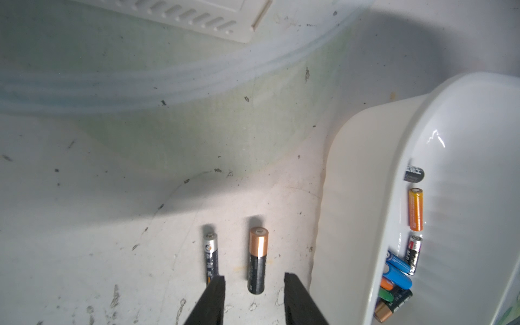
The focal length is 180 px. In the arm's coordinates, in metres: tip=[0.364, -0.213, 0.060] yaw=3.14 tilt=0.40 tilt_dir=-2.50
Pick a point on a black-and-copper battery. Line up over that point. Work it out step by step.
Black-and-copper battery: pixel (259, 234)
Where the gripper would land: (234, 230)
Error right in the image ≈ 0.016 m
Error up in the image ≈ 0.000 m
Image right, in the arm's axes = (cos(yaw), sin(yaw)) = (cos(3.14), sin(3.14)) = (-1.000, 0.002)
Image up, in the arm's axes = (-sin(yaw), cos(yaw)) = (-0.002, -1.000)
Move = error right × image right + error up × image up = 0.016 × (-1.000, 0.002) + 0.000 × (-0.002, -1.000) = (-0.016, 0.000) m
Target = tip + move = (0.364, -0.213) + (-0.016, 0.000) = (0.348, -0.213) m
Distance to move = √((-0.016)² + 0.000²) = 0.016 m
Lined up already (within 0.02 m)? 0.016 < 0.02, so yes
